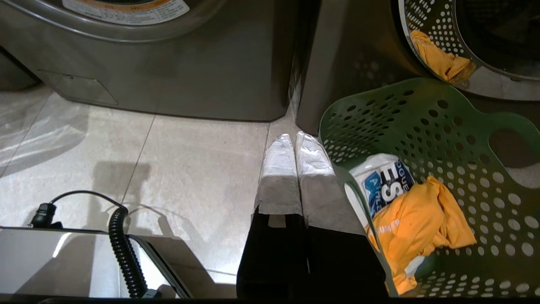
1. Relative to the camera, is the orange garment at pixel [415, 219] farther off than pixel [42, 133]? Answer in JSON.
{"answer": false}
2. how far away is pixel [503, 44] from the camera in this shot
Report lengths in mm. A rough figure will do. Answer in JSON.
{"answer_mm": 403}
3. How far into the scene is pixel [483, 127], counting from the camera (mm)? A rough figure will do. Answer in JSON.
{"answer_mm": 448}
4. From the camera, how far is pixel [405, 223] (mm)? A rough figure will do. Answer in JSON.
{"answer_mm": 528}
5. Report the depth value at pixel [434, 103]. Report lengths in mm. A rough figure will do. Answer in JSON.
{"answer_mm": 510}
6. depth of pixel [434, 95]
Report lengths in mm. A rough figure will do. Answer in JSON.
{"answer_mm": 498}
